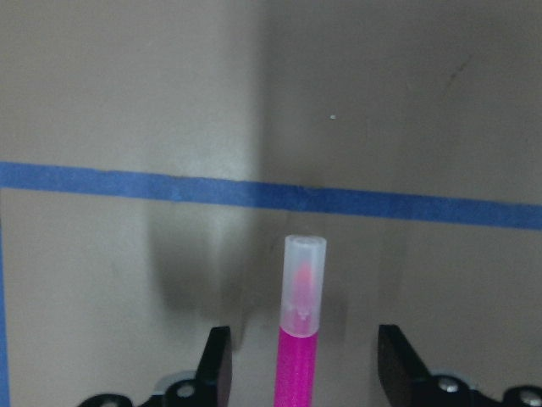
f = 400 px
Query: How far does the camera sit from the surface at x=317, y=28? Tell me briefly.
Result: From the viewpoint of this photo, the surface at x=317, y=28 is 13.9cm away.
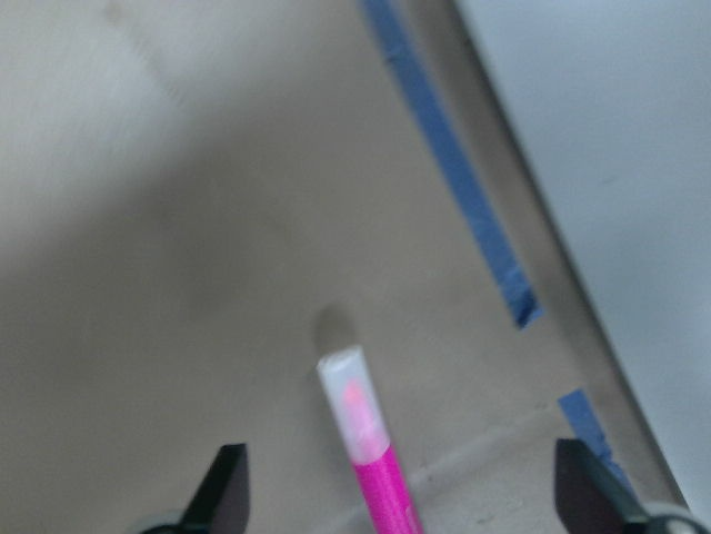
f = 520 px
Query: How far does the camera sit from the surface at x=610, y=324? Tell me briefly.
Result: From the viewpoint of this photo, the surface at x=610, y=324 is 18.7cm away.
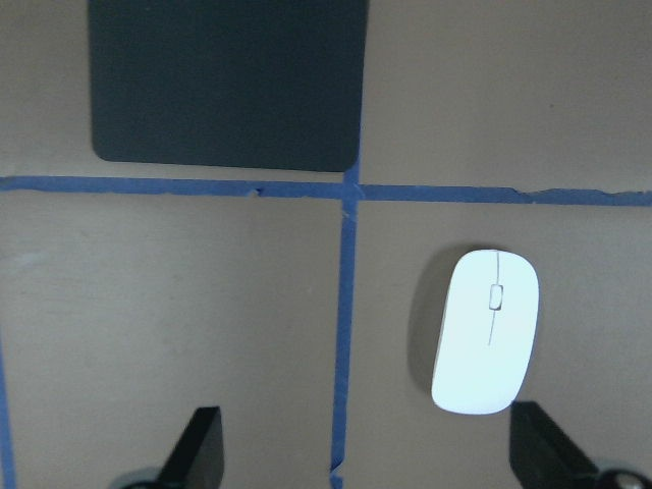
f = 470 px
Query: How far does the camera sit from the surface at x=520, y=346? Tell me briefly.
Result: From the viewpoint of this photo, the surface at x=520, y=346 is 29.5cm away.
